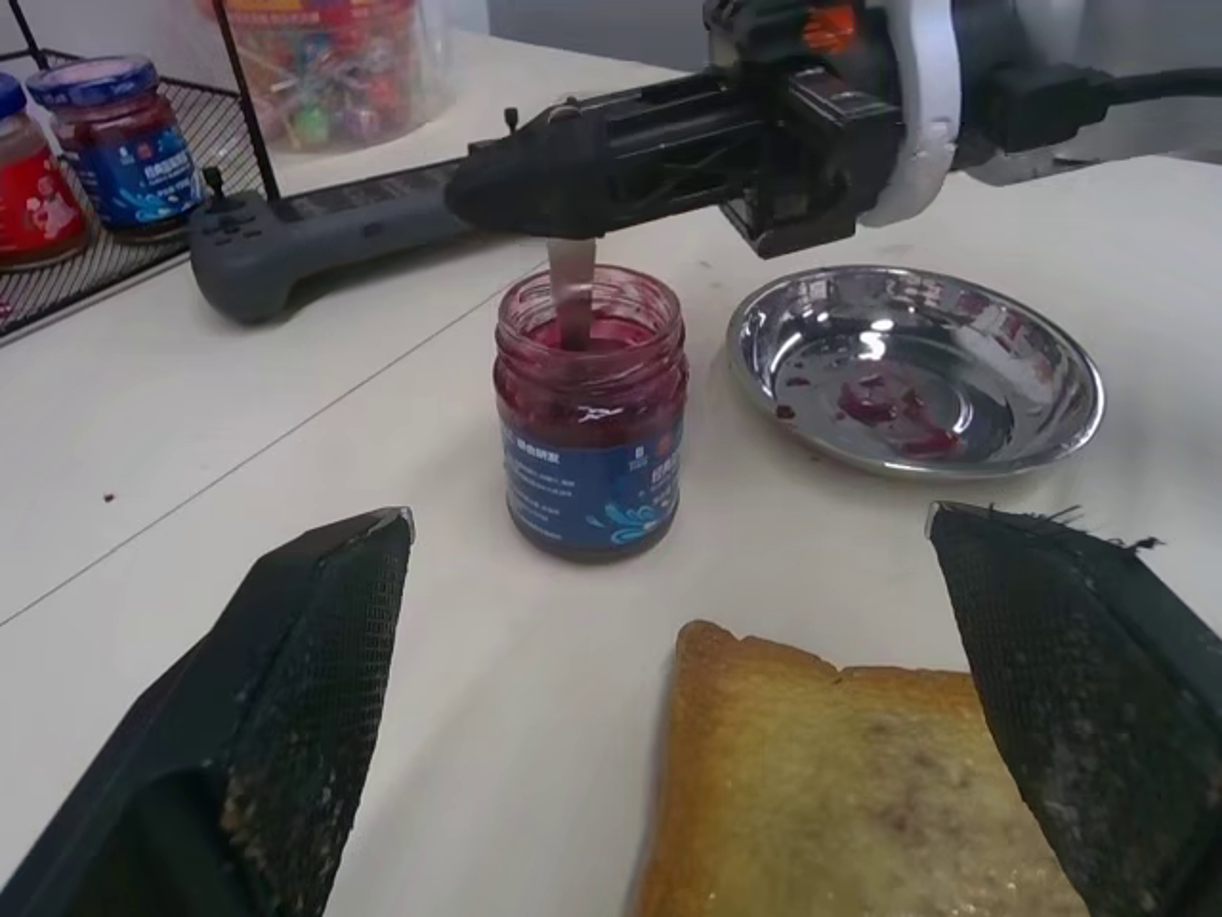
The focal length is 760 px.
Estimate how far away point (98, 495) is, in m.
0.271
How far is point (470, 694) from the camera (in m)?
0.211
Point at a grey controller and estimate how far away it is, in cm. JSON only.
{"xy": [256, 247], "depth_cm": 34.6}
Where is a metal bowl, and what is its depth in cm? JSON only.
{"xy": [913, 373], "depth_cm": 32.1}
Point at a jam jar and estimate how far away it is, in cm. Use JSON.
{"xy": [592, 419], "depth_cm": 20.8}
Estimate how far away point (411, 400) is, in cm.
31.4
